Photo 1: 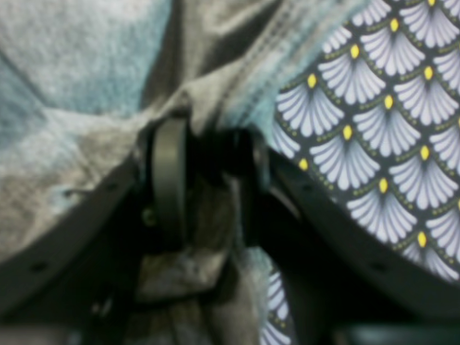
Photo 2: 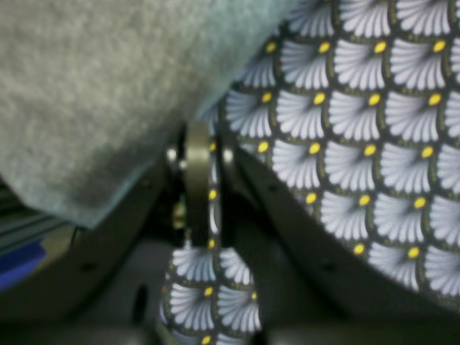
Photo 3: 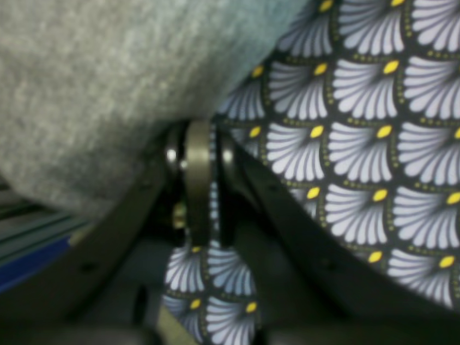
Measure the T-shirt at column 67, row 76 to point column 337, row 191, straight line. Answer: 115 millimeters
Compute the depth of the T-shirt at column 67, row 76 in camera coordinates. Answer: 77 millimeters
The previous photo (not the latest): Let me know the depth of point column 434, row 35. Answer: 153 millimeters
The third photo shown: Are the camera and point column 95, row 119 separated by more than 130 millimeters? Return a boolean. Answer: false
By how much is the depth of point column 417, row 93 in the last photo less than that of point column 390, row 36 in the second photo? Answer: 27 millimeters
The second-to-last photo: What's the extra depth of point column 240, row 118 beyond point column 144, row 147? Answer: 53 millimeters
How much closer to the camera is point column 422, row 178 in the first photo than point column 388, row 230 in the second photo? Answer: 23 millimeters
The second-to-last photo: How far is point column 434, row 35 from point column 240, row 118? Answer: 104 millimeters
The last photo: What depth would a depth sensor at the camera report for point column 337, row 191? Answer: 138 millimeters
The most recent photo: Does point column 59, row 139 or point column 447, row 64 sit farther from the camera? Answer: point column 447, row 64
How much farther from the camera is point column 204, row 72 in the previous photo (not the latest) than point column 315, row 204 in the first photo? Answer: 32 millimeters
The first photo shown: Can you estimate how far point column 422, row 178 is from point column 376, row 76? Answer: 51 millimeters
